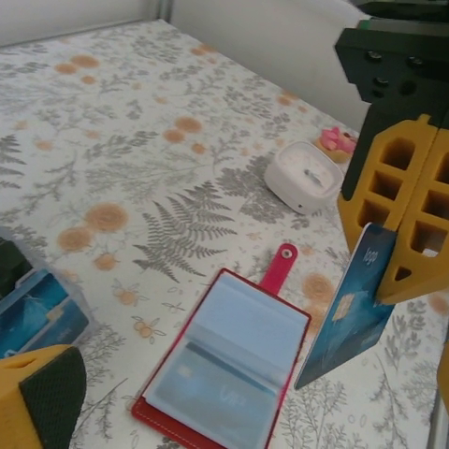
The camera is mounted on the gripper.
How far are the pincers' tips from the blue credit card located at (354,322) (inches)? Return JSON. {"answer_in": 1.9}
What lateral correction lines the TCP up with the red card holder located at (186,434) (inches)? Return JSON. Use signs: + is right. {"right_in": -2.0}
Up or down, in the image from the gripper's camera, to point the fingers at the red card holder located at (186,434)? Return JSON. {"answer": "down"}
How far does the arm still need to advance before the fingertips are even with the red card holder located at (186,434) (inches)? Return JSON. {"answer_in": 4.1}
